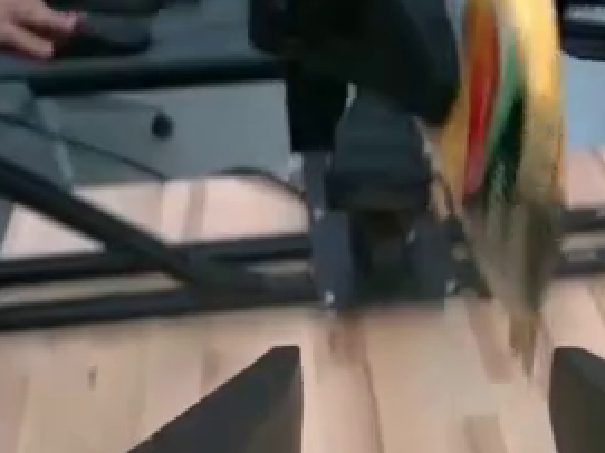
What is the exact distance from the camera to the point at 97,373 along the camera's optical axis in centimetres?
60.8

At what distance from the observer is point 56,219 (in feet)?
1.841

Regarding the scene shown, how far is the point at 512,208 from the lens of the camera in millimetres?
113

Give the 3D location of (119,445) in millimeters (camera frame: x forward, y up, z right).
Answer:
(559, -167, -138)

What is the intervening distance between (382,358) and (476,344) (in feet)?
0.266

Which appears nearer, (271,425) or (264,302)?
(271,425)

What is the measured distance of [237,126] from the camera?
2.242 metres

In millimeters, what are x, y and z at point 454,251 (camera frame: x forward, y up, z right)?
(642, -22, 138)

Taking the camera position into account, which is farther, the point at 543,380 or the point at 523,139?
the point at 543,380

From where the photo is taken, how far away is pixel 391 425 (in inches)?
21.77

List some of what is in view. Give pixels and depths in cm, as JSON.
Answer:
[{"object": "sachet", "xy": [503, 83], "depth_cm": 11.7}]

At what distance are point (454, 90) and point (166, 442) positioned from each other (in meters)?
0.091

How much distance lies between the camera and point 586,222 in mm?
675

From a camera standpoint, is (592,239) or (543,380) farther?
(592,239)

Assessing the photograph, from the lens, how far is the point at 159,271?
24.06 inches

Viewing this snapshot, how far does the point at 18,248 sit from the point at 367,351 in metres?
0.344

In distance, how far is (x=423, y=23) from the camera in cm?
14.6
